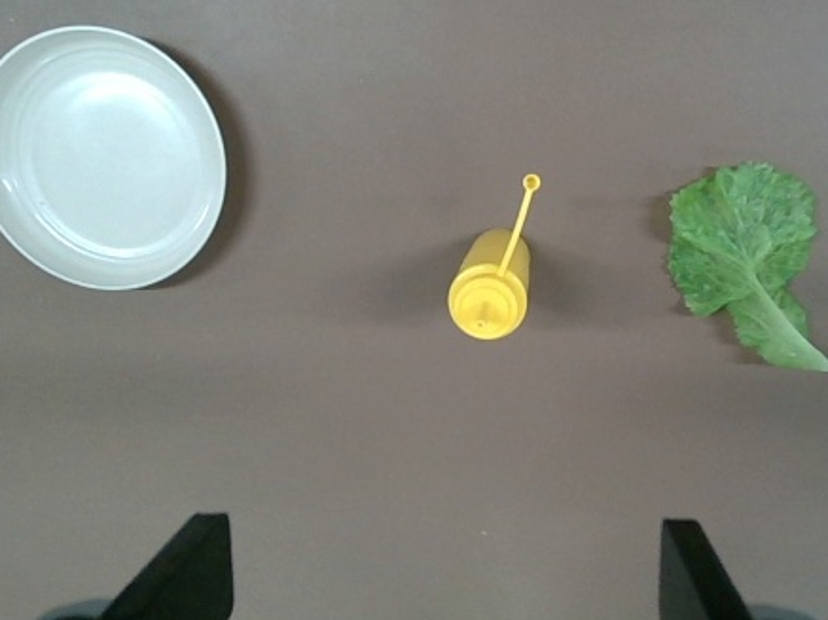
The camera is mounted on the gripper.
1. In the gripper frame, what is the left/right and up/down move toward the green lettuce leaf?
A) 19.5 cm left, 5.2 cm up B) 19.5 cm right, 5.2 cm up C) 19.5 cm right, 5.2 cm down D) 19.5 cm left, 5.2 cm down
B
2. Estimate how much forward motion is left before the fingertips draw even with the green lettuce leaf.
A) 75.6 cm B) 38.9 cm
B
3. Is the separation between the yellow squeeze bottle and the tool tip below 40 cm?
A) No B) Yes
B
